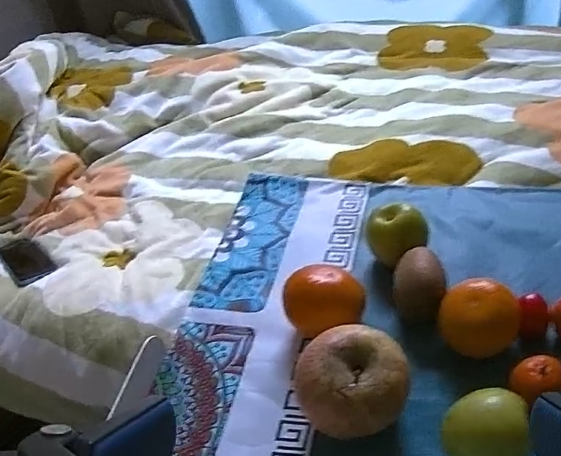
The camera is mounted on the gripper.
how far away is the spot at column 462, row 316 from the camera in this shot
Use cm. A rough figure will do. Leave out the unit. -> 36
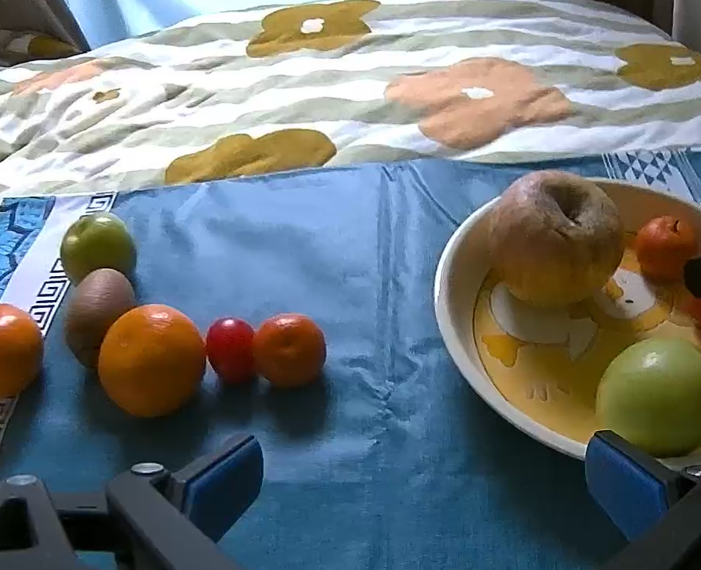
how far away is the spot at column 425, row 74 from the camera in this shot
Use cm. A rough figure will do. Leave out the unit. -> 94
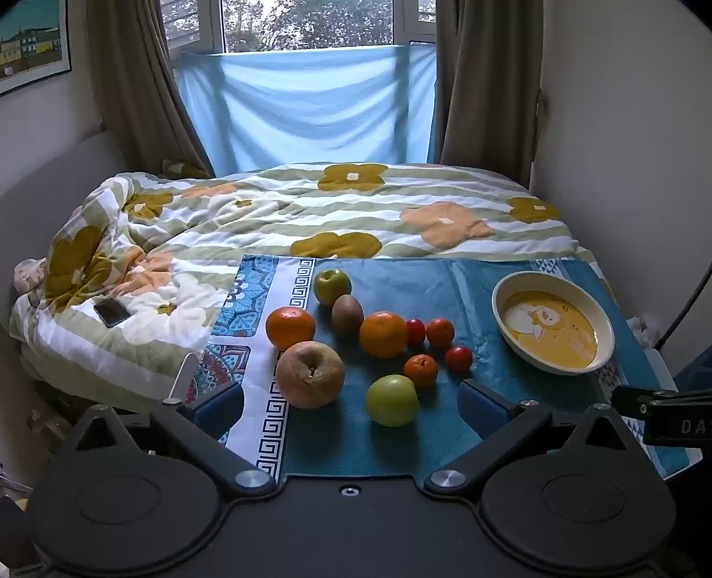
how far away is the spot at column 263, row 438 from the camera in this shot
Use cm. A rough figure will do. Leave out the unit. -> 33
